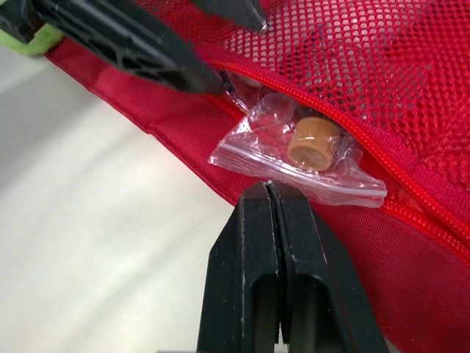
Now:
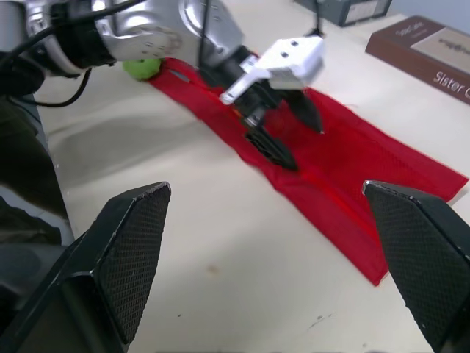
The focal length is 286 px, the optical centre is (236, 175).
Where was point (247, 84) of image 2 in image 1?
out of view
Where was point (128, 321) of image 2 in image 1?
on the gripper
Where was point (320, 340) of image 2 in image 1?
out of view
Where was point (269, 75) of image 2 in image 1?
out of view
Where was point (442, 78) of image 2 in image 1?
out of view
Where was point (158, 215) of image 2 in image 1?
on the gripper
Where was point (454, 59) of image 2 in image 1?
out of view
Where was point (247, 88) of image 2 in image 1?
out of view
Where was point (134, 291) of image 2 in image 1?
on the gripper
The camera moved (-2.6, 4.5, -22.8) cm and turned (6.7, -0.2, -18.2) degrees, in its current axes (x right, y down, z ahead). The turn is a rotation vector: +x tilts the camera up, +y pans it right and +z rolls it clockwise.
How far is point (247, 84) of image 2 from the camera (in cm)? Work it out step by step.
In image 1: out of view, so can't triangulate
Estimated depth ≈ 27.1 cm
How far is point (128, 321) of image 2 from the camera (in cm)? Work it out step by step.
In image 1: it moves with the camera, so can't triangulate
Estimated depth ≈ 6.7 cm
